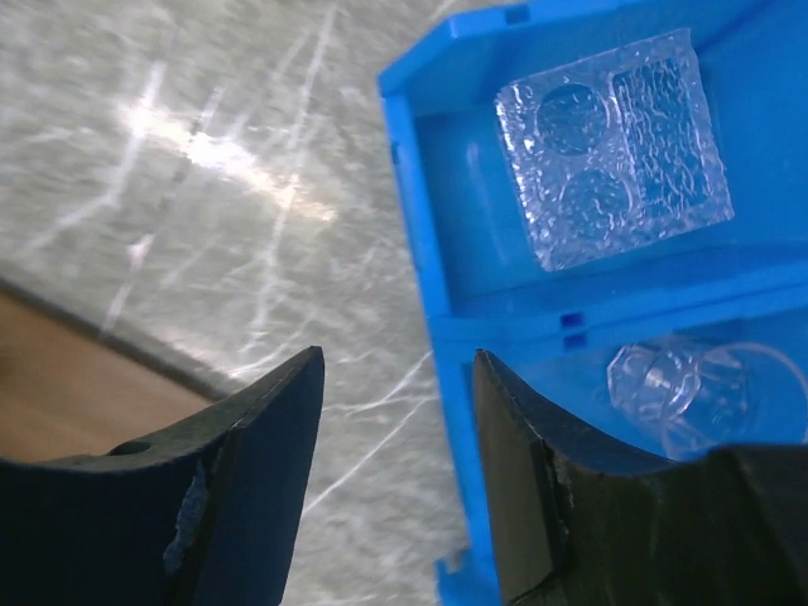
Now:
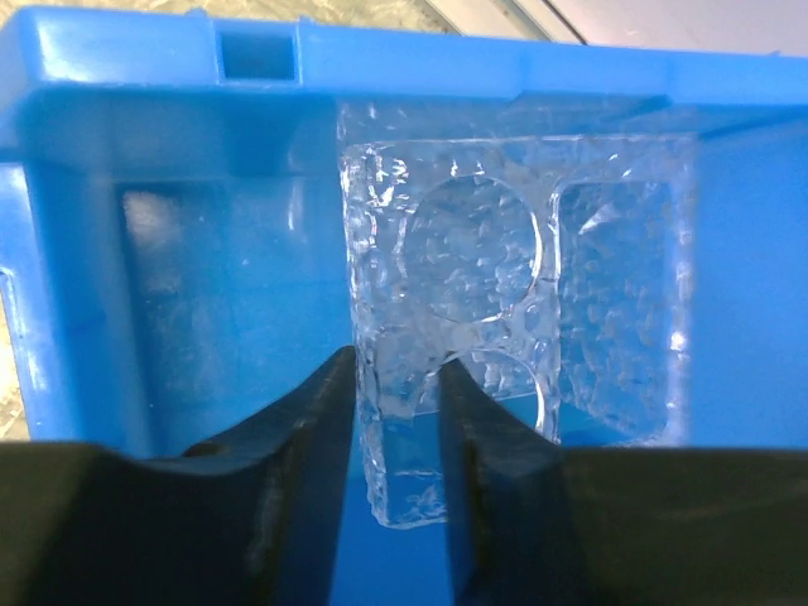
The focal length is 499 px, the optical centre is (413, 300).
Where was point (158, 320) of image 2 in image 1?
[439, 187]
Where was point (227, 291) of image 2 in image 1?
[473, 168]
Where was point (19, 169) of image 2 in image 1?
[403, 97]
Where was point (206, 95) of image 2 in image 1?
[500, 32]
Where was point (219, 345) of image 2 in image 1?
[471, 199]
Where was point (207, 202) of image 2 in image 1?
[459, 121]
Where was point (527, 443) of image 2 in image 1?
on the gripper
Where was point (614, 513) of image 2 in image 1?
on the gripper
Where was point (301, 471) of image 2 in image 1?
on the gripper
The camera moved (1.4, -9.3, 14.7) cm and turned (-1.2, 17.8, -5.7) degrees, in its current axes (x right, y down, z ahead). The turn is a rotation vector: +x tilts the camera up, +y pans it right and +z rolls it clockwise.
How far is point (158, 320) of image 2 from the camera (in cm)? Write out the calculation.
In image 1: (439, 187)
Lens distortion: small
Corrected for the turn = (439, 187) rotated by (1.2, -17.8, 5.7) degrees = (293, 168)
Disparity in y = 168 - 320 = -152 px
Pixels from centre = 168 - 300 = -132 px
Depth = (focal length · move down - pixels from centre · move ahead) / disparity = (499 · (-9.3) - (-132) · 14.7) / (-152) = (-4640.7 - (-1940.4)) / (-152) = -2700.3 / (-152) = 17.8 cm
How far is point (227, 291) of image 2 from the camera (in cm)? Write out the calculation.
In image 1: (473, 168)
Lens distortion: small
Corrected for the turn = (473, 168) rotated by (1.2, -17.8, 5.7) degrees = (330, 155)
Disparity in y = 155 - 291 = -136 px
Pixels from centre = 155 - 300 = -145 px
Depth = (focal length · move down - pixels from centre · move ahead) / disparity = (499 · (-9.3) - (-145) · 14.7) / (-136) = (-4640.7 - (-2131.5)) / (-136) = -2509.2 / (-136) = 18.4 cm
